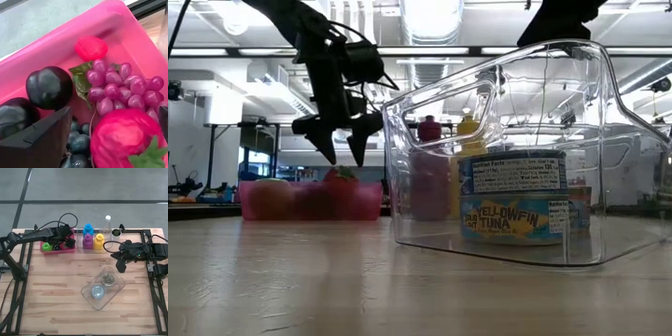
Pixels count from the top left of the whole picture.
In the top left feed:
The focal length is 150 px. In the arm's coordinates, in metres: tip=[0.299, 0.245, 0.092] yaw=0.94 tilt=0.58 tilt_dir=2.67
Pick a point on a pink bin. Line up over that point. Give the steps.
Pink bin: pixel (7, 70)
Spot straight below the gripper: (117, 113)
Error right in the image ~ -0.135 m
Error up in the image ~ 0.054 m
Image right, in the arm's axes = (cos(yaw), sin(yaw)) = (cos(0.94), sin(0.94)) = (0.590, 0.808)
Image up, in the arm's axes = (-sin(yaw), cos(yaw)) = (-0.808, 0.590)
Move = error right * image right + error up * image up = -0.135 * (0.590, 0.808) + 0.054 * (-0.808, 0.590) = (-0.123, -0.077) m
Target = tip + move = (0.299, 0.245) + (-0.123, -0.077) = (0.176, 0.168) m
Distance to move = sqrt((-0.123)**2 + (-0.077)**2) = 0.145 m
Lined up before moving (within 0.02 m)? 0.145 >= 0.02, so no
